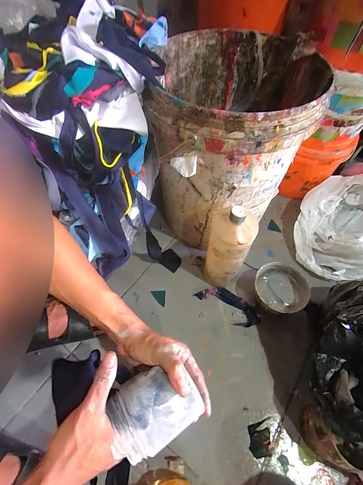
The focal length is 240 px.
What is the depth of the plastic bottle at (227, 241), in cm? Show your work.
Edge pixels: (243, 207), (207, 281)
Physical span ≈ 17.3 cm
Apparent span = √((243 - 207)² + (281 - 207)²) = 82 px
Depth = focal length × physical span / apparent span = 240 × 17.3 / 82 = 50.6 cm
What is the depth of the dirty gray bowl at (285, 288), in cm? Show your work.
Edge pixels: (254, 288), (310, 289)
Physical span ≈ 12.6 cm
Apparent span = √((310 - 254)² + (289 - 288)²) = 56 px
Depth = focal length × physical span / apparent span = 240 × 12.6 / 56 = 54.0 cm
